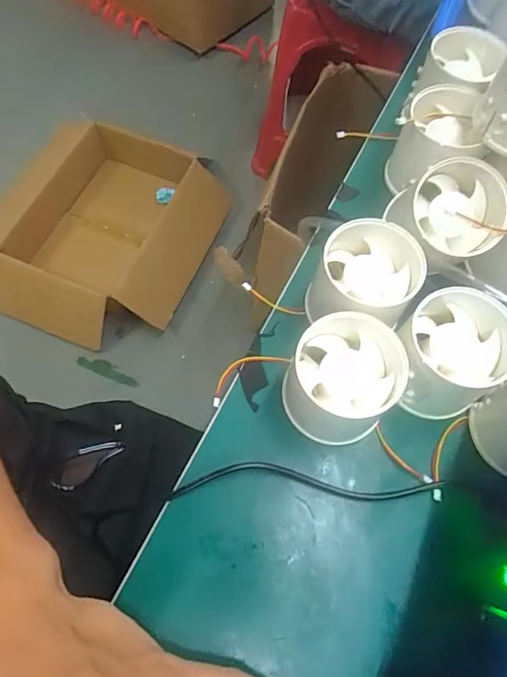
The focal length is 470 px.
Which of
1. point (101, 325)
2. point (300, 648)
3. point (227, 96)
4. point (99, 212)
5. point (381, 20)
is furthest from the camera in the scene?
point (227, 96)

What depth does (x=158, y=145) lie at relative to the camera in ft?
3.735

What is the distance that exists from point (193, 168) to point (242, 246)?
15.44 inches

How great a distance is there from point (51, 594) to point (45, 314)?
3.012ft

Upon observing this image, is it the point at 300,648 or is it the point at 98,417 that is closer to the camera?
the point at 300,648

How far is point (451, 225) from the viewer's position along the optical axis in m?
0.260

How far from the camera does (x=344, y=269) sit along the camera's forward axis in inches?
9.96

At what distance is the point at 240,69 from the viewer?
1337mm

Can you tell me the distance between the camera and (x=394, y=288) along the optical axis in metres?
0.250

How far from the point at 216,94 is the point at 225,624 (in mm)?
1403

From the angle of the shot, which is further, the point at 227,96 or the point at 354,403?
the point at 227,96

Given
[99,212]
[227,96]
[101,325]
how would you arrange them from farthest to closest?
[227,96], [99,212], [101,325]

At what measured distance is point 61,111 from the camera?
61.09 inches

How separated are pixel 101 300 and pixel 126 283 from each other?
0.072 meters

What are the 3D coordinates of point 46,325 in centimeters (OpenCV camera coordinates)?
(-45.0, -2.9, 103.2)

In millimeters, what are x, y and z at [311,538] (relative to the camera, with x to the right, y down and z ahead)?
(29, 99, 235)

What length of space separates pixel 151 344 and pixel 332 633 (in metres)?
0.875

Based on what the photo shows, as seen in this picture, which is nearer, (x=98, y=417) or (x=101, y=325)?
(x=98, y=417)

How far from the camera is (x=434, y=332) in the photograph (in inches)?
9.40

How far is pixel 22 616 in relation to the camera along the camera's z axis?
190 mm

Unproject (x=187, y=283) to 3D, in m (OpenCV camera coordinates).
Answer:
(-0.141, -0.118, 1.011)

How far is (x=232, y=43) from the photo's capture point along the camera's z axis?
143.7cm

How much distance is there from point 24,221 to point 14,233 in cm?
3.8
